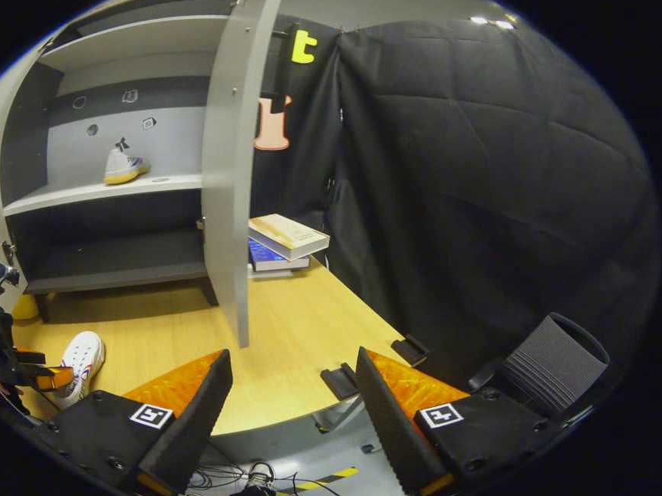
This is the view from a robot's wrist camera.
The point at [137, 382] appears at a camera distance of 0.253 m.
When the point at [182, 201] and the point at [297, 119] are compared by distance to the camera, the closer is the point at [182, 201].
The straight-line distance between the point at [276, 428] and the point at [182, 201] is 1.082 m.
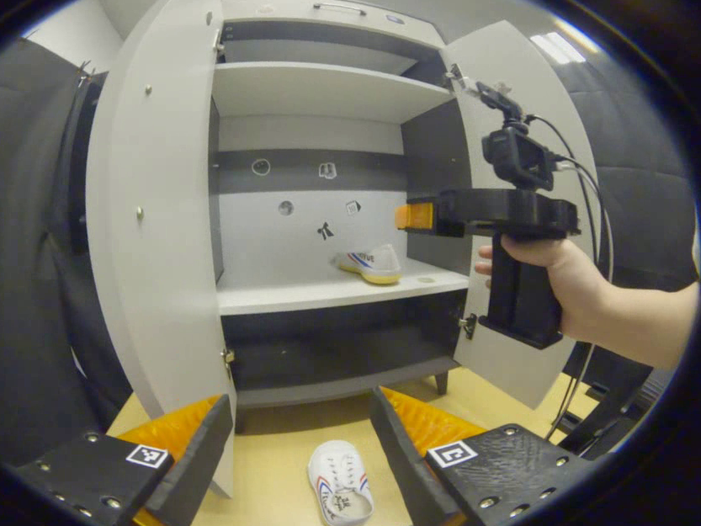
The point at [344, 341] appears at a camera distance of 0.613 m.
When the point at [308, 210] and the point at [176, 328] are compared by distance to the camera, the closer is the point at [176, 328].
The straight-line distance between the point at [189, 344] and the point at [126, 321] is 0.121 m.
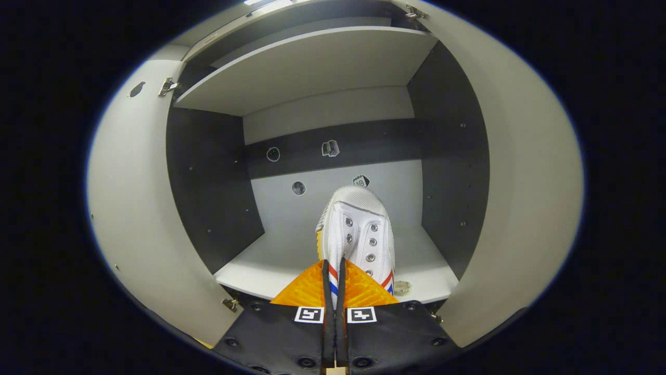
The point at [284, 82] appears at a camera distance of 0.277 m.
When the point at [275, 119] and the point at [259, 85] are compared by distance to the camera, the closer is the point at [259, 85].
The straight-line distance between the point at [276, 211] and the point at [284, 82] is 0.403 m.
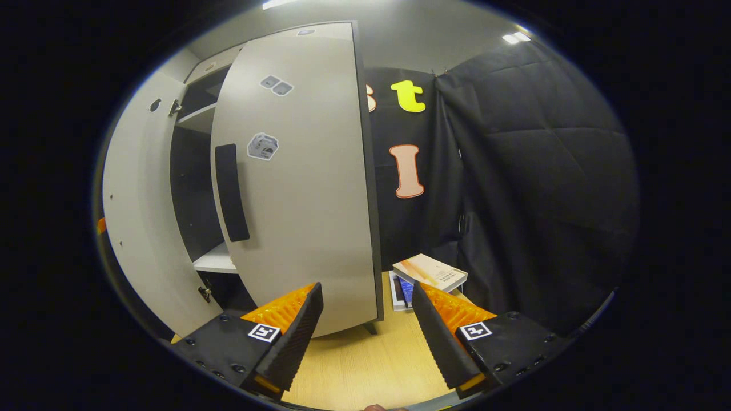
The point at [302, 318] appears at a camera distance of 0.087 m.
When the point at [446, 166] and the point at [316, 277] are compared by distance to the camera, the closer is the point at [316, 277].
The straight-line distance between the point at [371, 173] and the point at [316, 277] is 0.221 m.
